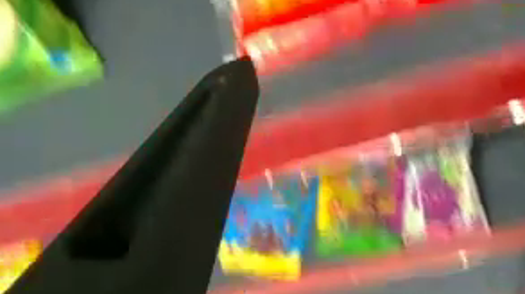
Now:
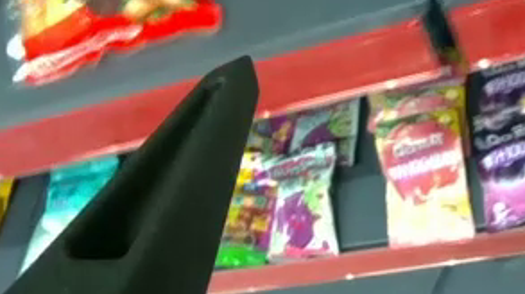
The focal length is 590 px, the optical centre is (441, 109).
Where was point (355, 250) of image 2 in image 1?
[509, 222]
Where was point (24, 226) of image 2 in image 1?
hidden
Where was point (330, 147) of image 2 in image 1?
hidden
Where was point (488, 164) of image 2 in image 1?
out of view
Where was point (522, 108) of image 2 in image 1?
out of view
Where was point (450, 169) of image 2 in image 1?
out of view
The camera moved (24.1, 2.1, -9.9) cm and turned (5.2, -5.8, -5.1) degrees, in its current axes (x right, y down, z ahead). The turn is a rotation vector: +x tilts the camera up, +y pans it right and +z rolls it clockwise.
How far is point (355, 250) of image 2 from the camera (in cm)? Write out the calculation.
In image 1: (509, 222)
Lens distortion: small
With the camera's turn undone = (509, 222) rotated by (-5.2, 5.8, 5.1) degrees = (559, 290)
Disparity in x = 559 - 355 = 204 px
Pixels from centre = 559 - 441 = 118 px
Depth = (focal length * move right - pixels from centre * move ahead) / disparity = (590 * 24.1 - 118 * (-9.9)) / 204 = (14219 - (-1168.2)) / 204 = 15387.2 / 204 = 75.4 cm
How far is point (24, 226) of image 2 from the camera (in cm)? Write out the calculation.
In image 1: hidden, so can't triangulate
Estimated depth: about 97.8 cm
